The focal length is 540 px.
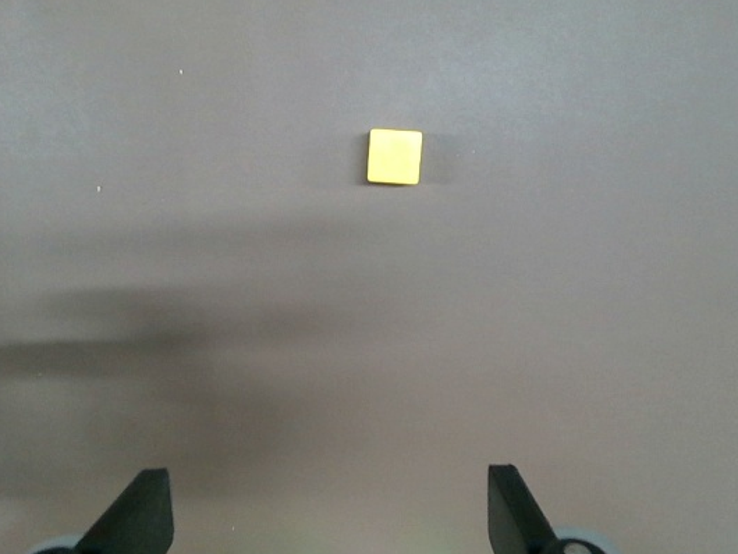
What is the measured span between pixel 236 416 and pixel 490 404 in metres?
0.304

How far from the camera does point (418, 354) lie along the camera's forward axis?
0.621 m

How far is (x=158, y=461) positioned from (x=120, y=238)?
279mm

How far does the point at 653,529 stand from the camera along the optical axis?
0.672 metres

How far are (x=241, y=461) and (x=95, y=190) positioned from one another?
1.180 feet

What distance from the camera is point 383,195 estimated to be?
1.897 ft

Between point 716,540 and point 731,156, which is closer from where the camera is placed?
point 731,156

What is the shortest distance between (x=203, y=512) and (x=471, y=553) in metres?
0.344

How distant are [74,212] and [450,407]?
47.9cm

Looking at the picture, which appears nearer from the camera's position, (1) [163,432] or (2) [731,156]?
(2) [731,156]

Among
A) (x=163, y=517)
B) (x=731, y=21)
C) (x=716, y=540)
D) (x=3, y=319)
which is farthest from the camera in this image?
(x=716, y=540)

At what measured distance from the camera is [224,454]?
2.154 ft

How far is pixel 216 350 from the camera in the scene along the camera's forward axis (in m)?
0.623

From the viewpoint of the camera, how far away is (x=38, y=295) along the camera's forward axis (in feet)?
2.004

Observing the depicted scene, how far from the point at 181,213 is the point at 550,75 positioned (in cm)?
41.4

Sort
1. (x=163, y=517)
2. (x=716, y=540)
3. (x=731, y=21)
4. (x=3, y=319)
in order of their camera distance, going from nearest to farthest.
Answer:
(x=163, y=517) → (x=731, y=21) → (x=3, y=319) → (x=716, y=540)

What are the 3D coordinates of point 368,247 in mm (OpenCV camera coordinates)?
(-1, -33, 592)

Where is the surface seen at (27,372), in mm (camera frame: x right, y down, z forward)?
(-408, 114, 634)

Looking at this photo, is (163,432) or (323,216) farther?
(163,432)

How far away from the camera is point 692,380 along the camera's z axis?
2.044 ft

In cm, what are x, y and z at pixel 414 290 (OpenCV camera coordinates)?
(5.0, 1.5, 60.3)

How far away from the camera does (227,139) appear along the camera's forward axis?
1.859 feet

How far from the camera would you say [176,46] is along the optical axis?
545 millimetres
